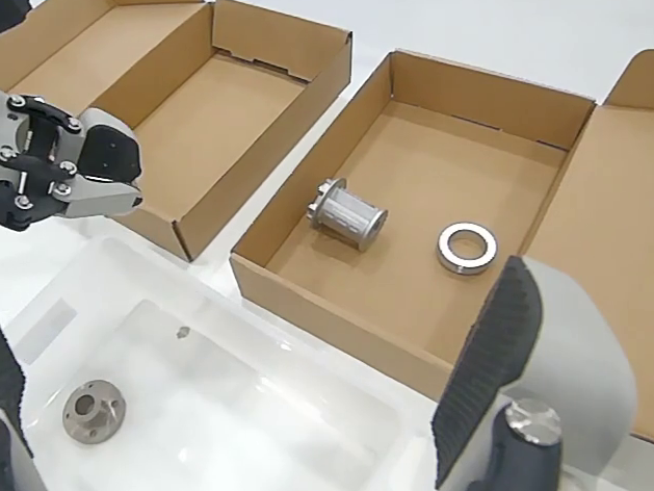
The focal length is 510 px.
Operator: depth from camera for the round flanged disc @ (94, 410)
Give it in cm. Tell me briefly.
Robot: The estimated depth of the round flanged disc @ (94, 410) from the camera is 41.9cm.
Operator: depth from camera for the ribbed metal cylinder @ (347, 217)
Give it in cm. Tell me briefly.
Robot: The estimated depth of the ribbed metal cylinder @ (347, 217) from the camera is 44.7cm.
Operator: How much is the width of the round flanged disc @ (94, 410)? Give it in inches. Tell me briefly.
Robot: The real width of the round flanged disc @ (94, 410) is roughly 2.1in.
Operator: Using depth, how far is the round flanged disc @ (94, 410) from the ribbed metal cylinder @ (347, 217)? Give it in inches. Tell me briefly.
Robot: The straight-line distance between the round flanged disc @ (94, 410) and the ribbed metal cylinder @ (347, 217) is 10.5in.
